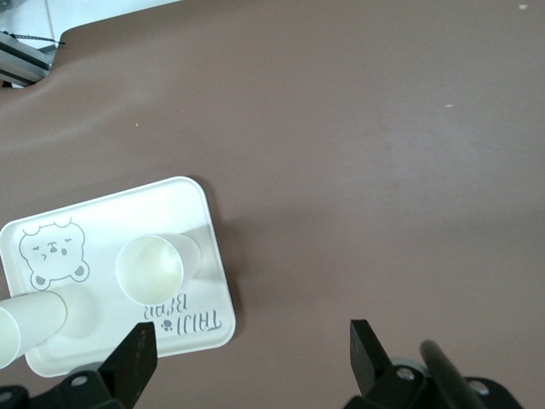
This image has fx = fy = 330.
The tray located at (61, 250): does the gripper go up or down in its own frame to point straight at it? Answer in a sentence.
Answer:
For pointing at the tray located at (61, 250), the required vertical shift in the gripper's frame is down.
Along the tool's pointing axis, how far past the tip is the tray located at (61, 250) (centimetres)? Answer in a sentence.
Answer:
For the fingertips to be even with the tray located at (61, 250), the arm must advance 29 cm.
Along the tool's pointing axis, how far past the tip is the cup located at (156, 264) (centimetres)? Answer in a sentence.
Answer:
For the fingertips to be even with the cup located at (156, 264), the arm must advance 26 cm.
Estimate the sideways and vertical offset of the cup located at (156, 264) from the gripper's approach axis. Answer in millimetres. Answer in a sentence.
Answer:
To center the cup located at (156, 264) on the tool axis, the gripper moves 140 mm to the left and 46 mm down.
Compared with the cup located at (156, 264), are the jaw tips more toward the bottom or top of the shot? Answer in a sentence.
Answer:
The jaw tips are nearer the bottom of the shot than the cup located at (156, 264).
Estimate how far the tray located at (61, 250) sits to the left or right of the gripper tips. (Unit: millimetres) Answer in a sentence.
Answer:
In the left-right direction, the tray located at (61, 250) is displaced from the claw by 282 mm to the left.
